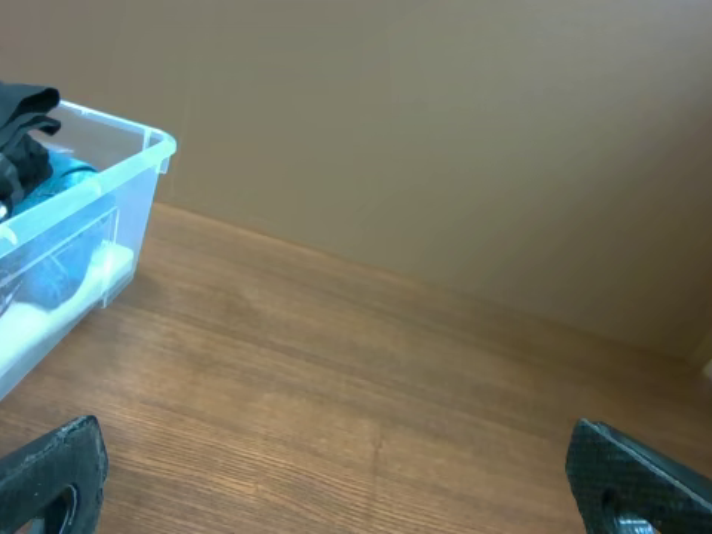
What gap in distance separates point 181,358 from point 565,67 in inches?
19.57

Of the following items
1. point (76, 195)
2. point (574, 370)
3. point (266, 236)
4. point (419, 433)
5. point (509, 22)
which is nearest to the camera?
point (76, 195)

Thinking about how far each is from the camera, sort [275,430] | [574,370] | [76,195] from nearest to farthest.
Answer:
[76,195], [275,430], [574,370]

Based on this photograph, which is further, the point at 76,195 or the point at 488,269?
the point at 488,269

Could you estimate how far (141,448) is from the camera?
0.959 feet

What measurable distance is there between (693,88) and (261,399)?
568 mm

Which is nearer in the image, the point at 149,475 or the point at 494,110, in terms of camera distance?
the point at 149,475

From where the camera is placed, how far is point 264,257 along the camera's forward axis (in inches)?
22.43

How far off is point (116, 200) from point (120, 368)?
123mm

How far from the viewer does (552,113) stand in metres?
0.555

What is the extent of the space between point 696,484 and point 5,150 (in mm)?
395

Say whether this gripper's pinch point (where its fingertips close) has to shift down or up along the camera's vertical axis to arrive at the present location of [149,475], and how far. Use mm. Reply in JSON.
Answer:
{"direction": "down", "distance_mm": 88}

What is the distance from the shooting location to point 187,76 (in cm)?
55.1

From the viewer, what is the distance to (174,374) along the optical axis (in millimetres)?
357

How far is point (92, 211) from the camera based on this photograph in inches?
12.51

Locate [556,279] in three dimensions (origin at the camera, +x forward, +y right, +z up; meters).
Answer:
(0.648, 0.270, -0.017)

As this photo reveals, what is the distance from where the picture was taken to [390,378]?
1.440 feet

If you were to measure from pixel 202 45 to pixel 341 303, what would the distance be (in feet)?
1.082

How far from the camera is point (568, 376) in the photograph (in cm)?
54.8

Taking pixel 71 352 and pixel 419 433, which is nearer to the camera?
pixel 71 352

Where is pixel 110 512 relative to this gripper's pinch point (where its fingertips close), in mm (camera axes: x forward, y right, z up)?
(158, -129, -97)

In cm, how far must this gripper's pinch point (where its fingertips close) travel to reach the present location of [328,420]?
28.4

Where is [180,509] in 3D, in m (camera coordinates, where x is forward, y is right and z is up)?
(0.267, -0.099, -0.136)

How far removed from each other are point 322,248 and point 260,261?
4.24 inches

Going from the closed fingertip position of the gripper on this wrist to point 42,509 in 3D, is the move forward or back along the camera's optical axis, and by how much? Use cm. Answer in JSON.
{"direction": "back", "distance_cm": 2.0}

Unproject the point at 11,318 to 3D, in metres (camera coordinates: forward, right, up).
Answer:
(0.280, -0.205, -0.030)

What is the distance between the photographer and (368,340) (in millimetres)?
482
